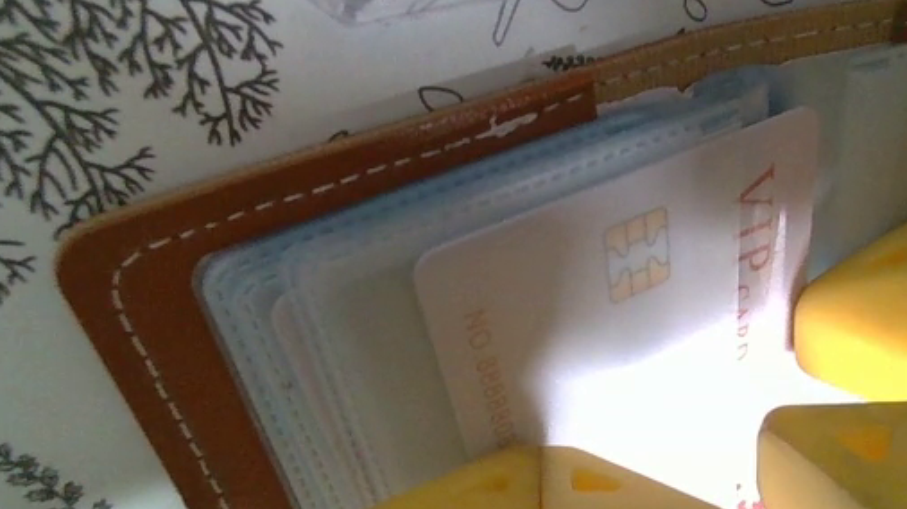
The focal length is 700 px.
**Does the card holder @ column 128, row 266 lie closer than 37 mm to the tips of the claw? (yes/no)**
No

